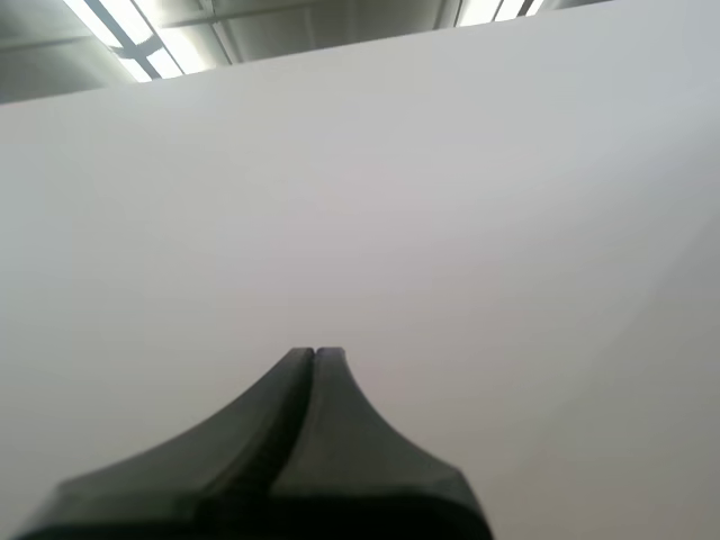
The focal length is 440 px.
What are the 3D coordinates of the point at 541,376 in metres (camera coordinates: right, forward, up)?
(0.212, 0.533, -0.132)

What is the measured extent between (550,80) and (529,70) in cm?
3.1

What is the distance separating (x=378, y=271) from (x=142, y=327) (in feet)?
0.97

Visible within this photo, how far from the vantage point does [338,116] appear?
0.56 meters

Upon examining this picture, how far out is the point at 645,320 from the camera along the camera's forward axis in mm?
541

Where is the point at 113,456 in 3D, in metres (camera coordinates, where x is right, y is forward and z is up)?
(-0.303, 0.514, -0.223)

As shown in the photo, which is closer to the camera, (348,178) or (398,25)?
(348,178)

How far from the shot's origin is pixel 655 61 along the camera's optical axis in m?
0.57

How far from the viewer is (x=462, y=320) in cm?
53.7

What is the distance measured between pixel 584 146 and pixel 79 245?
0.65 metres

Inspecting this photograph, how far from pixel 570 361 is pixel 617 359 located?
0.06m

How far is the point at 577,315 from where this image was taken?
540 mm

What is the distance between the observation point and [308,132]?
559 mm

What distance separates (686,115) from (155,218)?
696 mm

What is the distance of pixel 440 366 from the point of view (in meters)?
0.53

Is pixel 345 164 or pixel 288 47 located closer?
pixel 345 164

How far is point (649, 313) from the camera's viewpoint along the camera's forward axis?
1.777ft

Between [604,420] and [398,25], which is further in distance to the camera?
[398,25]

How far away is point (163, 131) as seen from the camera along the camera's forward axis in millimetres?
559

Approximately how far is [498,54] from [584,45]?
0.12 meters

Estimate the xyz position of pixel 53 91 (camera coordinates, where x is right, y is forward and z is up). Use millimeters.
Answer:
(-1835, 2526, 1034)
